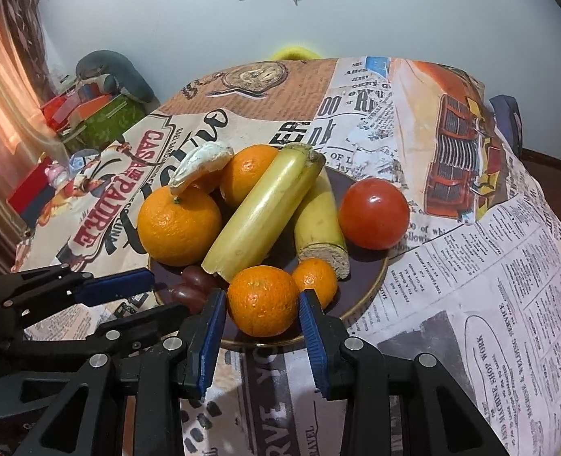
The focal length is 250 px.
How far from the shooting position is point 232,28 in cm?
92.9

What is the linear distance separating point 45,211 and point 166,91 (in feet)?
4.25

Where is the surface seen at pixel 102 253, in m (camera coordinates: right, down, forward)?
(-0.206, 0.029, 0.236)

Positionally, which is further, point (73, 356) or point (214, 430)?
point (214, 430)

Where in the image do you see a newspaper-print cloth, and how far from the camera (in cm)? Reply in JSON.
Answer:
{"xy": [471, 292], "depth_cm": 13.7}

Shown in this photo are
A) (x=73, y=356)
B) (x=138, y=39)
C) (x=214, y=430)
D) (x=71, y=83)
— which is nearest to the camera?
(x=73, y=356)

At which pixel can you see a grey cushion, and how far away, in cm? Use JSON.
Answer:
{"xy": [106, 89], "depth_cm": 104.5}

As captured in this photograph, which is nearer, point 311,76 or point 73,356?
point 73,356

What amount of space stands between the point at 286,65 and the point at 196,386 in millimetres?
557

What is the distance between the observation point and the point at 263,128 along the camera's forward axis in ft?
1.14

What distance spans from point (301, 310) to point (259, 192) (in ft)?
0.28

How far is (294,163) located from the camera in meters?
0.16

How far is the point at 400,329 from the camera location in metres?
0.14

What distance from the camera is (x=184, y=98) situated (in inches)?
17.07

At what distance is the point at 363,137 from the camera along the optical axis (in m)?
0.28

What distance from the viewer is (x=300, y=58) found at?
98.7 cm

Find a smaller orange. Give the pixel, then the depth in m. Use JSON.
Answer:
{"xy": [317, 280], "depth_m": 0.138}

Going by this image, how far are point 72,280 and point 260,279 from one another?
122mm

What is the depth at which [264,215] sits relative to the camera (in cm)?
15.8

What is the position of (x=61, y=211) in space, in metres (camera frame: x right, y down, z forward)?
(-0.329, -0.028, 0.270)
